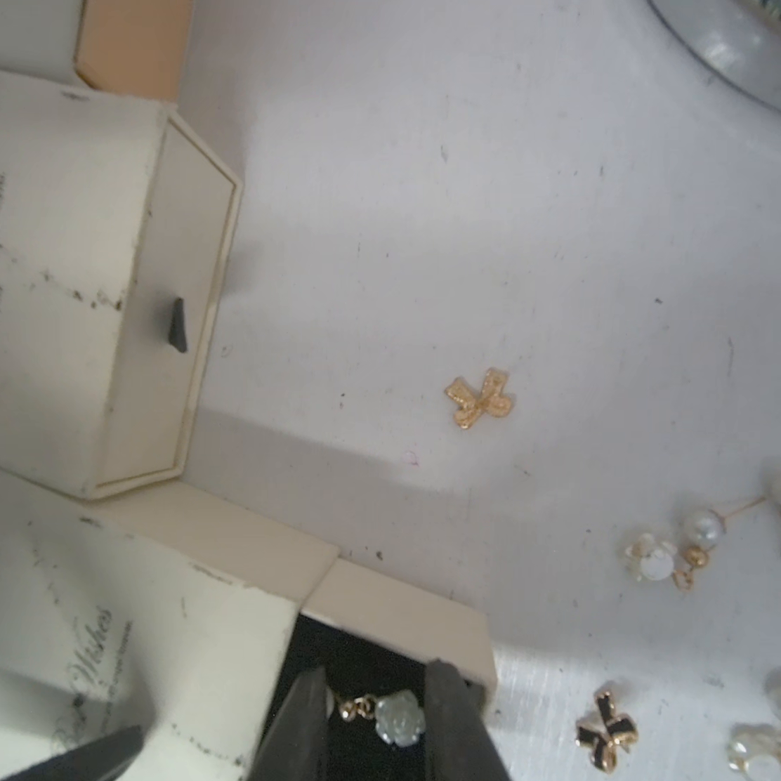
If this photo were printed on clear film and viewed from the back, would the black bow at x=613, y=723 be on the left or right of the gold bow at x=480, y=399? left
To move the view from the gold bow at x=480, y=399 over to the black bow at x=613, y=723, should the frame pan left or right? right
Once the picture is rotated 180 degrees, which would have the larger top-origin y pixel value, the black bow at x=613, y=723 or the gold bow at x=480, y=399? the gold bow
